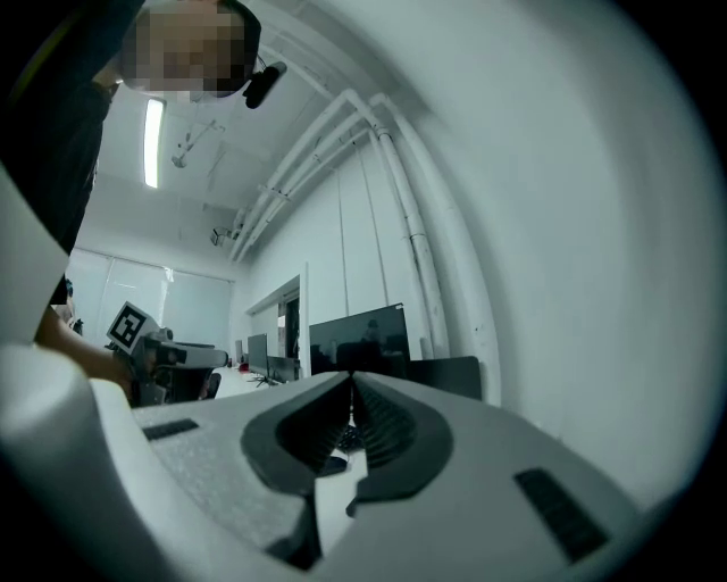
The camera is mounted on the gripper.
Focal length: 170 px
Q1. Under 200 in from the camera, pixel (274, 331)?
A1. Yes.

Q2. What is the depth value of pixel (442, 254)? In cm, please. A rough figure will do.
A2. 76 cm.

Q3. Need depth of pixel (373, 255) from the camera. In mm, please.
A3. 1028 mm.

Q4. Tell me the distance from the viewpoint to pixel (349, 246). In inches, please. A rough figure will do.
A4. 47 in.

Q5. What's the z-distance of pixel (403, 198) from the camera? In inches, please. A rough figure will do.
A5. 34 in.

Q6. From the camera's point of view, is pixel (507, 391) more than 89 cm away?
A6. No.

